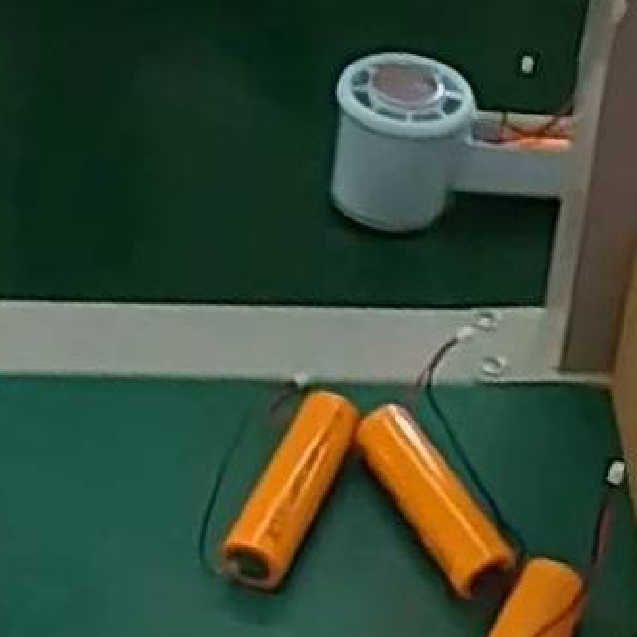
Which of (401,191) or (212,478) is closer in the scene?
(212,478)

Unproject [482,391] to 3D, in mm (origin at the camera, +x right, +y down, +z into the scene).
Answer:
(61, 27, 503)

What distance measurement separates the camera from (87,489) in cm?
47.2

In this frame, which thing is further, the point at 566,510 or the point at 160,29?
the point at 160,29

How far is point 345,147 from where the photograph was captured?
0.55 m

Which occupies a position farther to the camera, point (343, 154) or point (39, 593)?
point (343, 154)

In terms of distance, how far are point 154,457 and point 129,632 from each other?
0.07 meters

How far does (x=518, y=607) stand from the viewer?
41.5 centimetres

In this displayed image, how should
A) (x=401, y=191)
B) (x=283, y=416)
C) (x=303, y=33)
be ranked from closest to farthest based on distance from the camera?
(x=283, y=416), (x=401, y=191), (x=303, y=33)

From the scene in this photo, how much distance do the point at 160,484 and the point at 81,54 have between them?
0.66m

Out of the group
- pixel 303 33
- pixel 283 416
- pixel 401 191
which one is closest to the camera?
pixel 283 416

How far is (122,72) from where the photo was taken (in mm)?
1058

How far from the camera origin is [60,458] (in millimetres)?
479

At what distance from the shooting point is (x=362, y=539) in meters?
0.45

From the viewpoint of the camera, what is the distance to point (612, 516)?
1.477 ft

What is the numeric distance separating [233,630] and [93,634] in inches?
1.78

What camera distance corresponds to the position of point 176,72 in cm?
105.0

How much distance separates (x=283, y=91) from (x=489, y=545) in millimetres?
653

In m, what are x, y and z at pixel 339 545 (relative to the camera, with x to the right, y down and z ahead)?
(0.007, 0.076, 0.453)

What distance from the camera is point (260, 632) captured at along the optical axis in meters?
0.44

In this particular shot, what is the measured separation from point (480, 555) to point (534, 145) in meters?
0.21

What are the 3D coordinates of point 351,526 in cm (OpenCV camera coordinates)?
(1.1, 7.0, 45.8)

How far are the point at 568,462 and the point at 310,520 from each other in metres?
0.10
